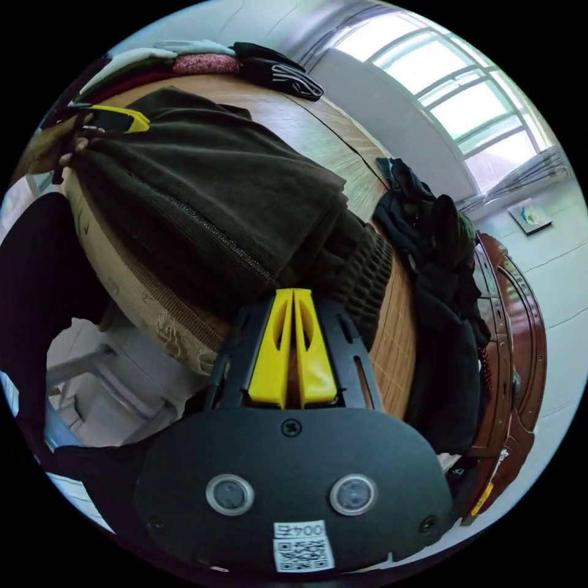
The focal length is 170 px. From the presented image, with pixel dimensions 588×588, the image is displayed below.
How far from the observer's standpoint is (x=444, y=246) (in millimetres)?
386

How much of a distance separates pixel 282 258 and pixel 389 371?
1.004ft

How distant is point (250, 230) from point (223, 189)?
0.226 feet

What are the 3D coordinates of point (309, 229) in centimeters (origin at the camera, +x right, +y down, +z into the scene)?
(1.4, -7.5, 17.5)

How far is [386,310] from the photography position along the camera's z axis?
33.9cm

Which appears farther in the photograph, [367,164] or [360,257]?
[367,164]

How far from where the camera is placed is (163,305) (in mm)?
148

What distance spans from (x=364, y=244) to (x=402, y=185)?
67.1cm

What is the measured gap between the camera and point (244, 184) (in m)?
0.170

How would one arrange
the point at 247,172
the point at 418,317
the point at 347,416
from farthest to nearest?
the point at 418,317 > the point at 247,172 > the point at 347,416

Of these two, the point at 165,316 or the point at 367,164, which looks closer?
the point at 165,316

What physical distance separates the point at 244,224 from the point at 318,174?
144 millimetres

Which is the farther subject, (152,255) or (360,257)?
(360,257)

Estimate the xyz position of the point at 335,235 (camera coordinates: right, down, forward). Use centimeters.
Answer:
(5.0, -7.9, 20.2)

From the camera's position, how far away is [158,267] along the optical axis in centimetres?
14.4

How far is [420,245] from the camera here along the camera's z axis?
0.438 m

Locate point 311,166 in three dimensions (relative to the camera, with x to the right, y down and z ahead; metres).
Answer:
(0.023, -0.197, 0.211)

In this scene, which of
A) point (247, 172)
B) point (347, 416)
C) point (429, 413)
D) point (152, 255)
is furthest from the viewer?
point (429, 413)

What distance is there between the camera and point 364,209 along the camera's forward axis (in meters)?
0.407

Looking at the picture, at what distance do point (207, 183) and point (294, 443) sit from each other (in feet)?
0.751

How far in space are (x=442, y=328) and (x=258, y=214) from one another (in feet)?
1.594

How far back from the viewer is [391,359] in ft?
1.014

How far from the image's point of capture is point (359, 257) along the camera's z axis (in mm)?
199
